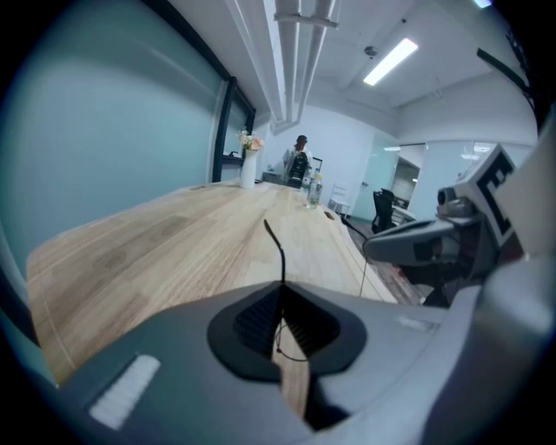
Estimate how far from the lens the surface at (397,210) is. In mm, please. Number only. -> 2328
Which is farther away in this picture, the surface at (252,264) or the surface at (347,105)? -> surface at (347,105)
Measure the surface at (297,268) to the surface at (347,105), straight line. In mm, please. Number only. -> 4241
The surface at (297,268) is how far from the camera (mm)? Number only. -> 249
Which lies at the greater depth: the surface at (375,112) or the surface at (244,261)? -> surface at (375,112)
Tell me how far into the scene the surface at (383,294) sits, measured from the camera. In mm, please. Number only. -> 201
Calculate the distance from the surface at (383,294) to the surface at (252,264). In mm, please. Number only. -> 270
